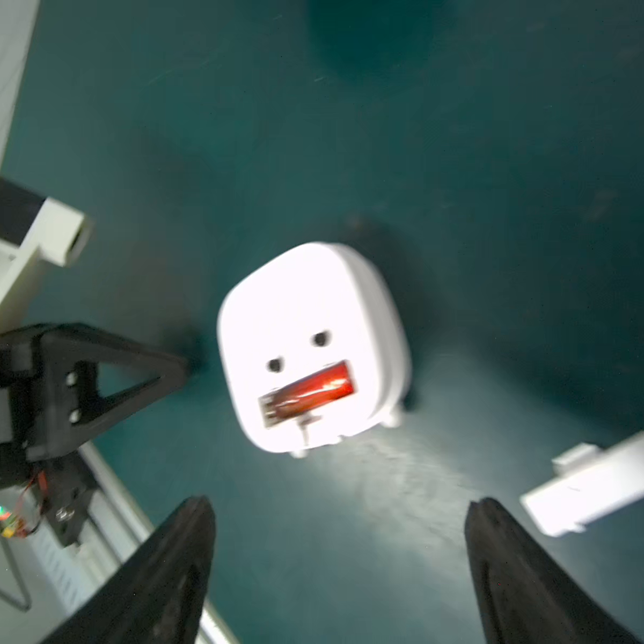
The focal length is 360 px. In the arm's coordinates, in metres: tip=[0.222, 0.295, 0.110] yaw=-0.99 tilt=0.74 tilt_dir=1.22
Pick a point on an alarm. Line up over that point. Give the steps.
Alarm: at (308, 312)
Where the gripper would land: (432, 445)
Error right in the image ≈ -0.050 m
Error up in the image ≈ 0.061 m
Image right, in the arm's axes = (cos(yaw), sin(yaw)) = (cos(-0.99), sin(-0.99)) = (0.549, -0.836)
Image up, in the arm's axes = (-sin(yaw), cos(yaw)) = (0.836, 0.549)
Move = error right * image right + error up * image up = -0.050 * (0.549, -0.836) + 0.061 * (0.836, 0.549) = (0.024, 0.075) m
Target = tip + move = (0.222, 0.295) + (0.024, 0.075) = (0.246, 0.370) m
Length of the move = sqrt(0.024^2 + 0.075^2) = 0.079 m
Lined up already (within 0.02 m)? 0.079 >= 0.02, so no
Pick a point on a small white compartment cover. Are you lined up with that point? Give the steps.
Small white compartment cover: at (603, 484)
Where the gripper would land: (432, 445)
Error right in the image ≈ 0.070 m
Error up in the image ≈ -0.006 m
Image right, in the arm's axes = (cos(yaw), sin(yaw)) = (cos(-0.99), sin(-0.99)) = (0.549, -0.836)
Image up, in the arm's axes = (-sin(yaw), cos(yaw)) = (0.836, 0.549)
Move = error right * image right + error up * image up = 0.070 * (0.549, -0.836) + (-0.006) * (0.836, 0.549) = (0.033, -0.062) m
Target = tip + move = (0.222, 0.295) + (0.033, -0.062) = (0.255, 0.233) m
Length of the move = sqrt(0.033^2 + (-0.062)^2) = 0.070 m
Lined up (within 0.02 m)? 0.070 >= 0.02, so no
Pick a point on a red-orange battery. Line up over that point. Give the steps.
Red-orange battery: at (310, 395)
Where the gripper would land: (432, 445)
Error right in the image ≈ -0.049 m
Error up in the image ≈ 0.024 m
Image right, in the arm's axes = (cos(yaw), sin(yaw)) = (cos(-0.99), sin(-0.99)) = (0.549, -0.836)
Image up, in the arm's axes = (-sin(yaw), cos(yaw)) = (0.836, 0.549)
Move = error right * image right + error up * image up = -0.049 * (0.549, -0.836) + 0.024 * (0.836, 0.549) = (-0.007, 0.054) m
Target = tip + move = (0.222, 0.295) + (-0.007, 0.054) = (0.215, 0.349) m
Length of the move = sqrt((-0.007)^2 + 0.054^2) = 0.054 m
Lined up already (within 0.02 m)? 0.054 >= 0.02, so no
